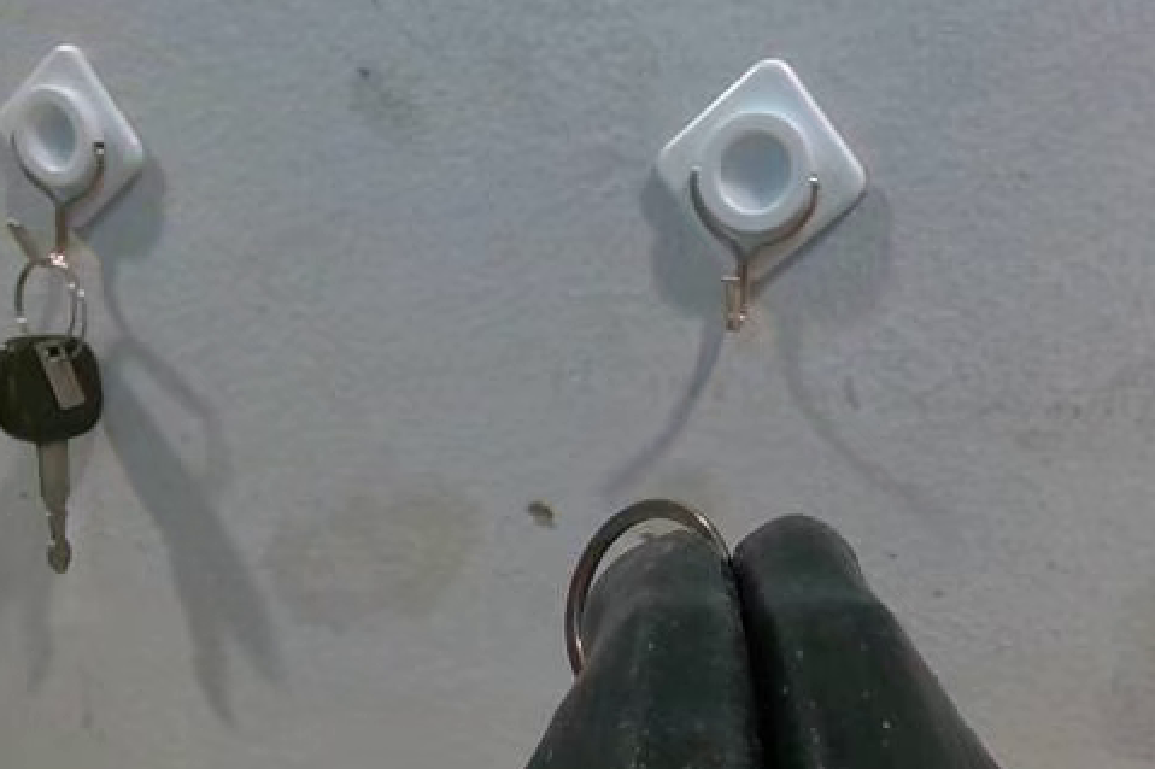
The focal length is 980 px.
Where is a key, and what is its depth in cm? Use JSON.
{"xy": [47, 377], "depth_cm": 32.5}
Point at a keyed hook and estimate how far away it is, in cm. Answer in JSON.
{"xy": [736, 283], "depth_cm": 27.3}
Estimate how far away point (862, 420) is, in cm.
27.4
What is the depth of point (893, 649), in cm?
7.2
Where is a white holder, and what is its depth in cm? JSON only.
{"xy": [61, 112], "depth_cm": 31.5}
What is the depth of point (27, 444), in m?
0.366
